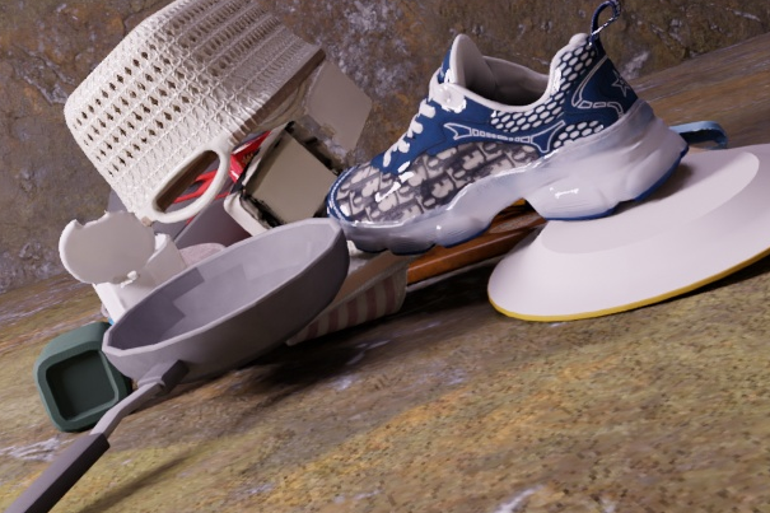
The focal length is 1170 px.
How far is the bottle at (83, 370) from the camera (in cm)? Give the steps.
Opposite edges: (59, 334), (93, 426)
Actual size ≈ 7.3 cm
Size in pixels = √((93 - 59)² + (426 - 334)²) = 98 px
Distance from the camera = focal length × actual size / size in pixels = 1170 × 7.3 / 98 = 87.2 cm
